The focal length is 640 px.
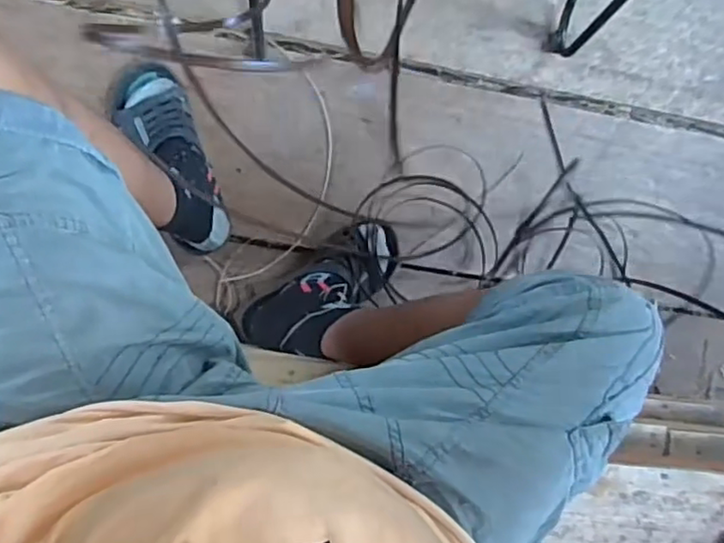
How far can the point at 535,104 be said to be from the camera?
934mm

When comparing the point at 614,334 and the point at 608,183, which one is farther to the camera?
the point at 608,183

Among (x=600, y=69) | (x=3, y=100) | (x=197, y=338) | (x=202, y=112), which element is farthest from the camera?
(x=600, y=69)

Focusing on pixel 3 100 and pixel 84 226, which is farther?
pixel 84 226

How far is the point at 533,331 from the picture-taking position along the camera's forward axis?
539mm

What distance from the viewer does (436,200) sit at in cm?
90.5

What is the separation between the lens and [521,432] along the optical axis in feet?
1.615

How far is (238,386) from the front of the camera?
1.591 ft

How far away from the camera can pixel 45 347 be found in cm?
40.0

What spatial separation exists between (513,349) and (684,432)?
0.327 meters

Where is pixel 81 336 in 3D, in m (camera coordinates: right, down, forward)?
(-0.189, 0.044, 0.417)

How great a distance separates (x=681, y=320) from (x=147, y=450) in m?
0.863

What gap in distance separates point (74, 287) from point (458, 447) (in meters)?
0.292

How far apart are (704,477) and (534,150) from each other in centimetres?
48.8

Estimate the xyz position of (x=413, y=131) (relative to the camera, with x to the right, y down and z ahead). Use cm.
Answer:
(7.0, -19.1, 91.3)

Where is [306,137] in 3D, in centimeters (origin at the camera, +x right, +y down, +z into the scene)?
(-7.7, -17.8, 88.0)

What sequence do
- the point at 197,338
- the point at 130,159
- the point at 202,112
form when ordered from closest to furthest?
1. the point at 197,338
2. the point at 130,159
3. the point at 202,112

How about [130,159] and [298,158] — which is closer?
[130,159]

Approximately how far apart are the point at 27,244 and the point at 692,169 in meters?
0.917

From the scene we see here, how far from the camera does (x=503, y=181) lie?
3.016 feet

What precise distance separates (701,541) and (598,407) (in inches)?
9.67

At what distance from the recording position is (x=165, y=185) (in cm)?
66.5

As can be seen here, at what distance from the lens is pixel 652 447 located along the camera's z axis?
693 millimetres
